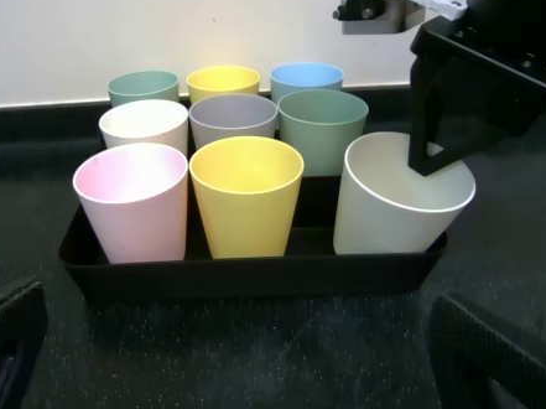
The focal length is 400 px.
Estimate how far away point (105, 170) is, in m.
0.298
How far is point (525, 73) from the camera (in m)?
0.181
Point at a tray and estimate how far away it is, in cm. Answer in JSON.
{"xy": [313, 272], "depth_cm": 27.8}
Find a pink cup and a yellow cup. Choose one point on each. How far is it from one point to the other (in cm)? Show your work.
Pink cup: pixel (131, 179), depth ≈ 31.2 cm
Yellow cup: pixel (247, 167), depth ≈ 31.6 cm
Difference in the image plane ≈ 9.0 cm
Depth difference = 31.6 - 31.2 = 0.4 cm
Distance = √(difference in the image plane² + depth difference²) = √(9.0² + 0.4²) = 9.0 cm
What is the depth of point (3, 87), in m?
0.517
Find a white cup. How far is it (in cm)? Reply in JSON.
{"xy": [399, 206], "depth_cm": 23.9}
